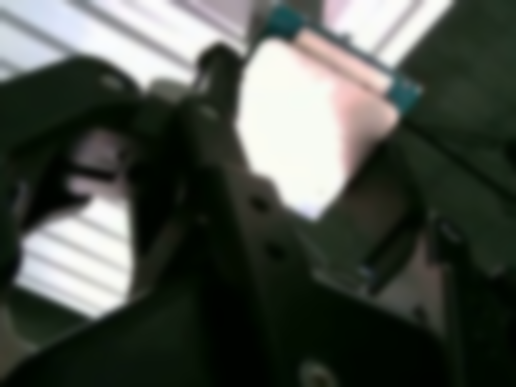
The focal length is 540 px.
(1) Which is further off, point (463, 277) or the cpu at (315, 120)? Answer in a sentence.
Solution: Seen from the camera, of point (463, 277) and the cpu at (315, 120) the further one is the cpu at (315, 120).
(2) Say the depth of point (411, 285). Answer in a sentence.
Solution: Point (411, 285) has a depth from the camera of 11.1 cm.
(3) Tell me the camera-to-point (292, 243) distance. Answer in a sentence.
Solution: From the lens, point (292, 243) is about 8.5 cm away.
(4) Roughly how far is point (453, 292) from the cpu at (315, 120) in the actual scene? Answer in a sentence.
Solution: As the crow flies, point (453, 292) to the cpu at (315, 120) is 6.5 cm.
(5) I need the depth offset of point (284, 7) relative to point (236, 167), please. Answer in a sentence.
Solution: From the camera, point (284, 7) is more distant than point (236, 167) by 3.7 cm.
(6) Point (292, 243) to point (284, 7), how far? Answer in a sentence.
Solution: Measured point to point, point (292, 243) and point (284, 7) are 7.2 cm apart.
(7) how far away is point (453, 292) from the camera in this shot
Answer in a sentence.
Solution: Point (453, 292) is at a depth of 9.6 cm.
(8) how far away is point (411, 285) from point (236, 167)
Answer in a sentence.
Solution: Going straight from point (236, 167) to point (411, 285) covers 4.5 cm.
